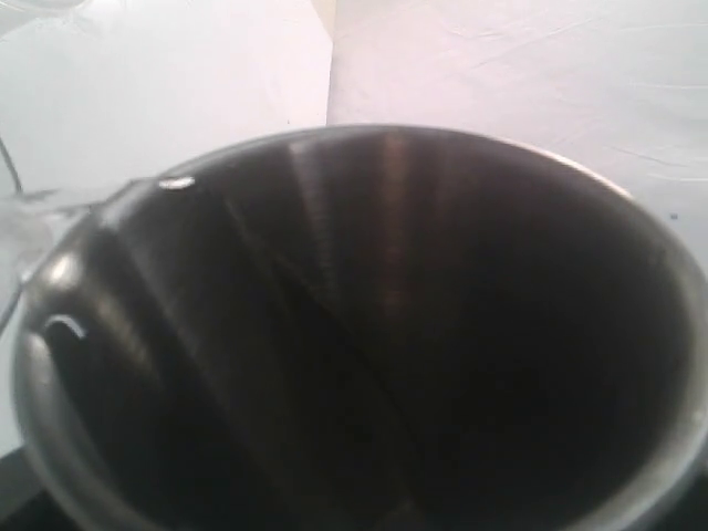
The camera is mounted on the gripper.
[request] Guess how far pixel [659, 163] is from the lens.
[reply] 60.1 centimeters or so.
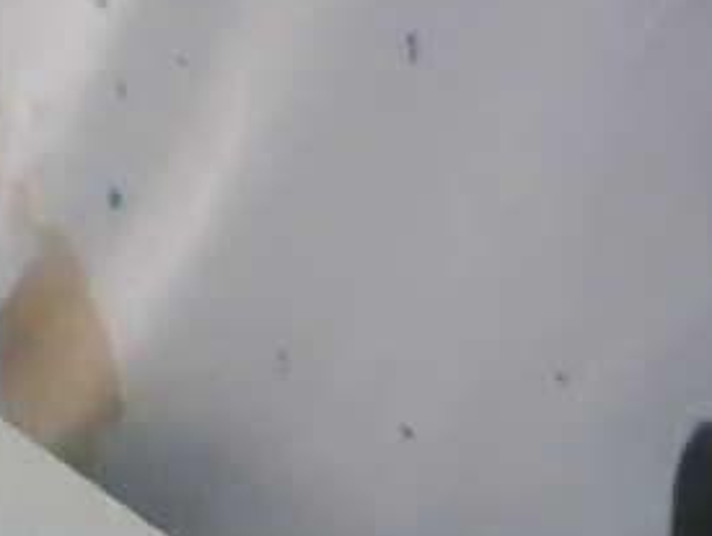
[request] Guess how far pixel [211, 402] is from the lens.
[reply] 64.5 centimeters or so.
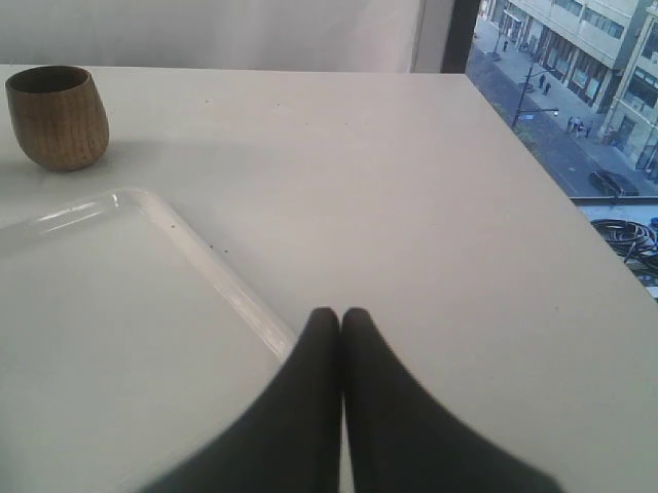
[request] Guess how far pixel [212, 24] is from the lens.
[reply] 70.9 centimeters or so.
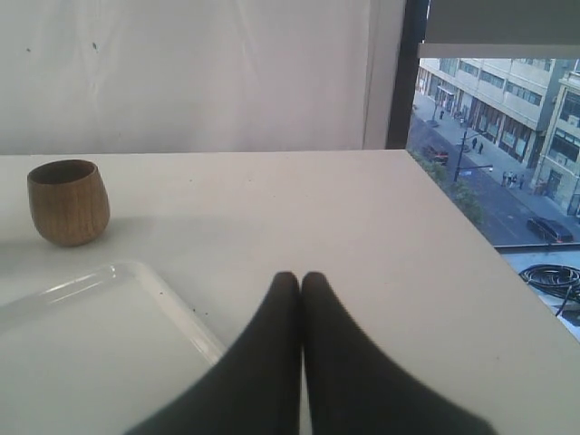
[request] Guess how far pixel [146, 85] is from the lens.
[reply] 72.5 centimeters or so.
